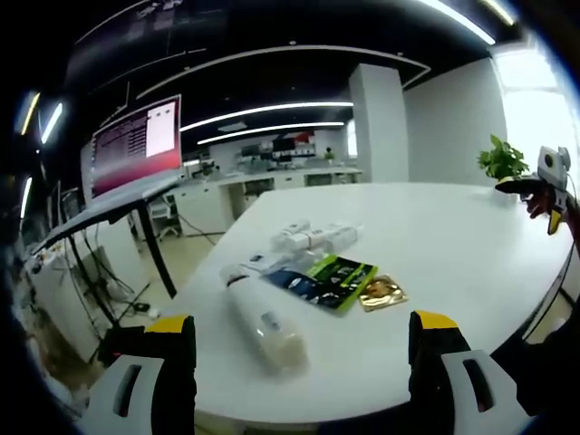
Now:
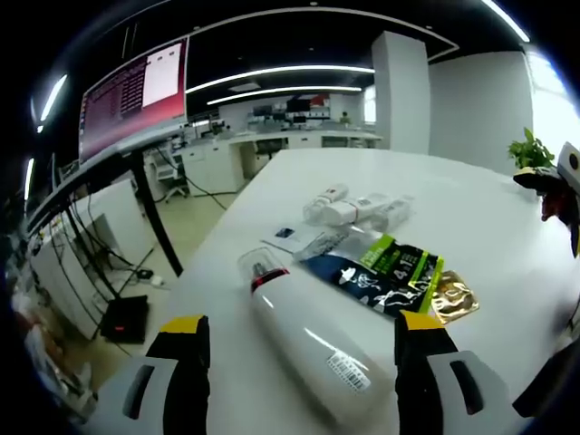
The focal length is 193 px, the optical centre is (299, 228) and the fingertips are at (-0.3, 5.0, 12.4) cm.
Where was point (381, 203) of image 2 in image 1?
[331, 231]
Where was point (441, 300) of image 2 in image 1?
[369, 295]
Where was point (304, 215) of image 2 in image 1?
[272, 245]
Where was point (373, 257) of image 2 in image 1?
[316, 270]
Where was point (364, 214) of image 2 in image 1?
[316, 241]
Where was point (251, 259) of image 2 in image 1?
[229, 269]
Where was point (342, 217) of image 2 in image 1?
[297, 244]
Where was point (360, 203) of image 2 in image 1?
[313, 233]
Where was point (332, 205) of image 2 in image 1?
[292, 236]
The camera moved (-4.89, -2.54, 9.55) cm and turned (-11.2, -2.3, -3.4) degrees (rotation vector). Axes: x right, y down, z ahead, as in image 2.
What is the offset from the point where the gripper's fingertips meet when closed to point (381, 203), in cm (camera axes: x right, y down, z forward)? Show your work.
In image 1: (331, 231)
Lens distortion: too large to triangulate
Depth ≈ 28.9 cm
Right of the camera ≈ 13.4 cm
Down from the camera ≈ -4.1 cm
From the fingertips = (right, down, depth) - fingertips = (13.4, -4.1, 28.9) - (-0.3, 5.0, 12.4) = (13.7, -9.1, 16.5) cm
Would closing now pinch that exact spot? no
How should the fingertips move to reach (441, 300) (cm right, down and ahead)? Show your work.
In image 1: (369, 295)
Lens distortion: too large to triangulate
Depth ≈ 14.7 cm
Right of the camera ≈ 14.6 cm
Down from the camera ≈ 7.4 cm
From the fingertips = (right, down, depth) - fingertips = (14.6, 7.4, 14.7) - (-0.3, 5.0, 12.4) = (14.9, 2.4, 2.3) cm
Would closing now pinch that exact spot? no
